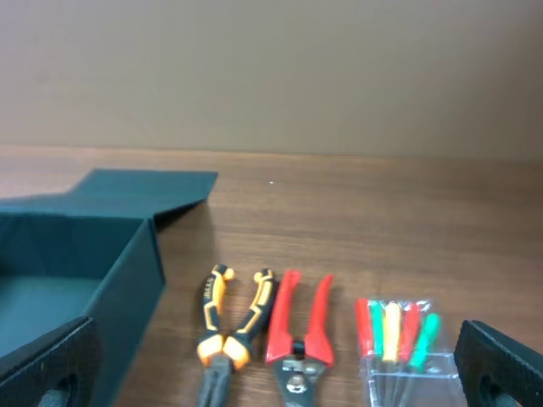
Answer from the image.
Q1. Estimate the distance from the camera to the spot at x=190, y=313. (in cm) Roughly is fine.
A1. Depth: 33 centimeters.

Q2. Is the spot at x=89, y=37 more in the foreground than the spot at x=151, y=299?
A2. no

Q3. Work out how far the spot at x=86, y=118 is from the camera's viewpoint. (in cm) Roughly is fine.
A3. Close to 63 centimeters.

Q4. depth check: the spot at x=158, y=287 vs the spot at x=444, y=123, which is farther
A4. That would be the spot at x=444, y=123.

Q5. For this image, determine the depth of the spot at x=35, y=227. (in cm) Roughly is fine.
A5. Approximately 34 centimeters.

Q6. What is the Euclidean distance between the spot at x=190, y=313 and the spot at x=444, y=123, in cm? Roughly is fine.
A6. About 48 centimeters.

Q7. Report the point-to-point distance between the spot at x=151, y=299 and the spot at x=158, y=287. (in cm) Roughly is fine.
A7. My estimate is 2 centimeters.

